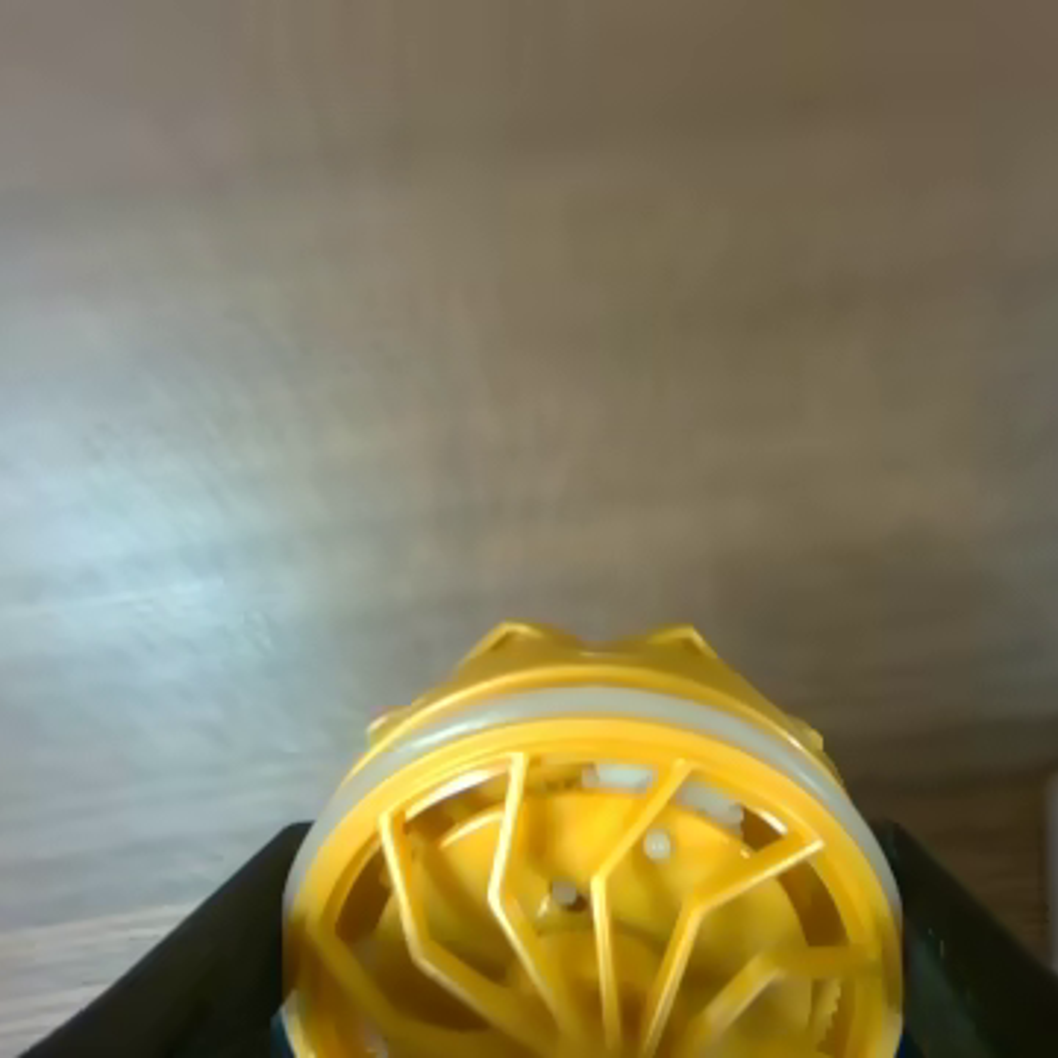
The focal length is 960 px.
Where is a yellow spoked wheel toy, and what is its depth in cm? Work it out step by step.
Position in the image: (556, 915)
Edges: (307, 840), (877, 840)
Apparent size = 877 − 307 = 570 px
Actual size ≈ 4.6 cm
Depth = focal length × actual size ÷ apparent size = 960 × 4.6 ÷ 570 = 7.7 cm
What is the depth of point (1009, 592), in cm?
18.3
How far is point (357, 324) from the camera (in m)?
0.19
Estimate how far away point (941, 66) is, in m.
0.18
